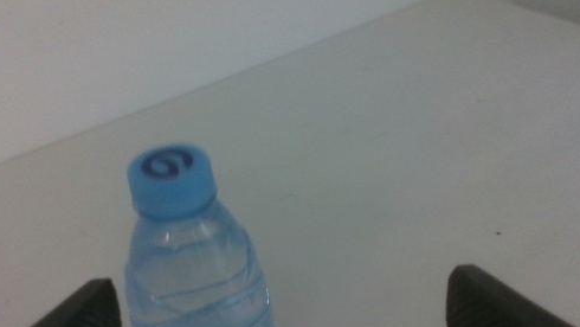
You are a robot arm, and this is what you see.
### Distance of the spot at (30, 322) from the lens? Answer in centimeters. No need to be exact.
Around 35 cm.

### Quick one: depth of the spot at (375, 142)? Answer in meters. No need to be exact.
It's roughly 0.50 m from the lens.

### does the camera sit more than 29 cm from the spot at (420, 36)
Yes.

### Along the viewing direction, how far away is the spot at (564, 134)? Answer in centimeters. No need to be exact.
I'd say 48 cm.

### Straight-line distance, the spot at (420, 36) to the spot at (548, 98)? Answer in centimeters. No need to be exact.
Best guess: 19 cm.

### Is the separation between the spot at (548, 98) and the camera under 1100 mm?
Yes.

